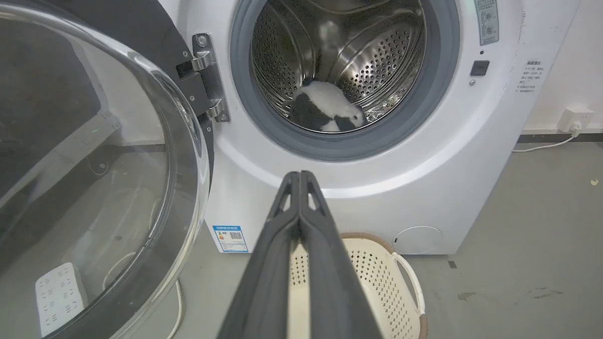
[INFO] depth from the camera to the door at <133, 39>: 24.3 centimetres
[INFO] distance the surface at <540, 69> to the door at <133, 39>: 52.3 centimetres
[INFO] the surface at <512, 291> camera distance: 54.9 centimetres
